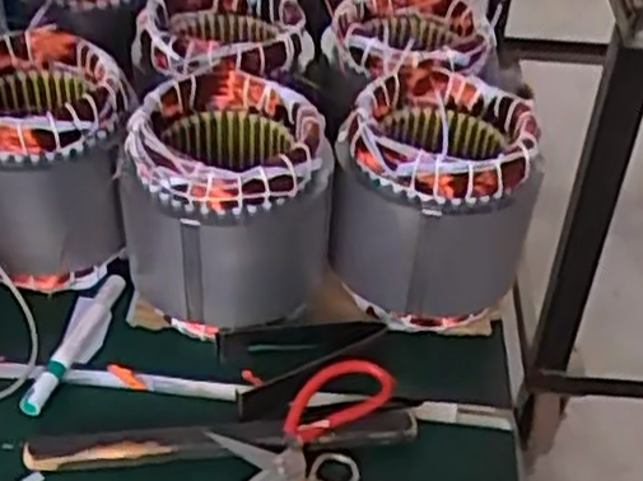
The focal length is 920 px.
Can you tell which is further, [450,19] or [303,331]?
[450,19]

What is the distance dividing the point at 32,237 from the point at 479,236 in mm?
334

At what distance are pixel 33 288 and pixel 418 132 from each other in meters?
0.33

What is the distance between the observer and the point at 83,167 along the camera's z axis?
64.4 cm

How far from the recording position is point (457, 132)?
0.75m

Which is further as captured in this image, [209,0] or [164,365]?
[209,0]

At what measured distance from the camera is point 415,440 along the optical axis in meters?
0.64

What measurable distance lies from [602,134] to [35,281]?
2.442 ft

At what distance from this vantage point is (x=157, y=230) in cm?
70.4

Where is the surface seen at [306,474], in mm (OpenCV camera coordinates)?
(-10, 159, 618)

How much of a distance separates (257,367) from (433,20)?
0.37 m

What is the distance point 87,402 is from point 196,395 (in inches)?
3.06

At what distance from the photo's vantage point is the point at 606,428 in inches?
55.94

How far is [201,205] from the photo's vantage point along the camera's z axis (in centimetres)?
60.6

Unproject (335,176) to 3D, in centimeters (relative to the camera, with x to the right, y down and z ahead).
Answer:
(1.0, -4.6, 65.1)

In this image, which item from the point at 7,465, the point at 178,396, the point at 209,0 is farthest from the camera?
the point at 209,0

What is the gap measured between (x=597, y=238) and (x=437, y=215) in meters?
0.75

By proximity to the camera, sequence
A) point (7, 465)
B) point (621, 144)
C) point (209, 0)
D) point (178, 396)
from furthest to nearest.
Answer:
1. point (621, 144)
2. point (209, 0)
3. point (178, 396)
4. point (7, 465)

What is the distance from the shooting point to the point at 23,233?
687 millimetres

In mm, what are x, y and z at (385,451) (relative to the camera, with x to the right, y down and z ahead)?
(44, 146, 633)

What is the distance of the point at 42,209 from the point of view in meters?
0.67

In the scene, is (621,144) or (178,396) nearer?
(178,396)

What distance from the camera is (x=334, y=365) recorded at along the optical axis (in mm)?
655
